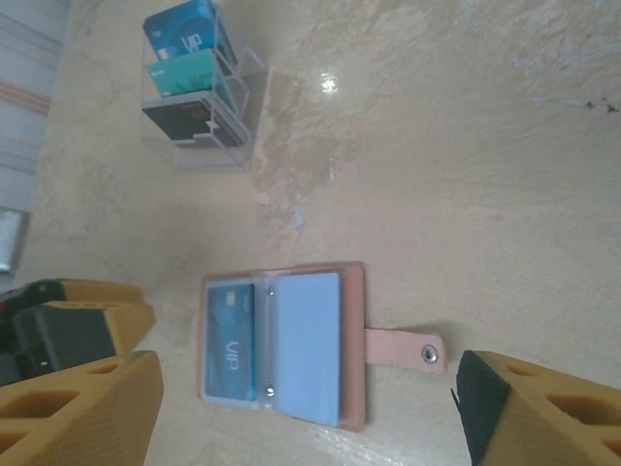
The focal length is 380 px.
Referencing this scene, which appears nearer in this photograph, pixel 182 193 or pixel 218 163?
pixel 218 163

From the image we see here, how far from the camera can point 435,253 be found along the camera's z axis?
0.768ft

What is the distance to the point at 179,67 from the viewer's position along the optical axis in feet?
1.058

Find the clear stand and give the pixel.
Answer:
(195, 106)

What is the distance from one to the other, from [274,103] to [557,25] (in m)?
0.207

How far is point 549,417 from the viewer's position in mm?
62

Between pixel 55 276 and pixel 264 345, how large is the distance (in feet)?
1.277

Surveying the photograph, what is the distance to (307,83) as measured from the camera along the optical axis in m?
0.313

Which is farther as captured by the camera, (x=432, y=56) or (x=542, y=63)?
(x=432, y=56)

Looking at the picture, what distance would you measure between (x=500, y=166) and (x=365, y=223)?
9.0 cm

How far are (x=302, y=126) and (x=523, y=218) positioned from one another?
17.7cm

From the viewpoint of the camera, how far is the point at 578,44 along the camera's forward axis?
20.7cm

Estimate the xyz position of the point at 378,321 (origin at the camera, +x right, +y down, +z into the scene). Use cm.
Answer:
(4.6, 5.9, 24.8)

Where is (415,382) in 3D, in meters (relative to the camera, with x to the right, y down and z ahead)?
(0.065, 0.092, 0.229)

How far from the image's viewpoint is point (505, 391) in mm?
74

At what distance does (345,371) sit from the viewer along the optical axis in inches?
9.87

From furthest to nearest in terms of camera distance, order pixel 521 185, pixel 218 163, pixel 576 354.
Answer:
1. pixel 218 163
2. pixel 521 185
3. pixel 576 354

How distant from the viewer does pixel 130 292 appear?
0.340m
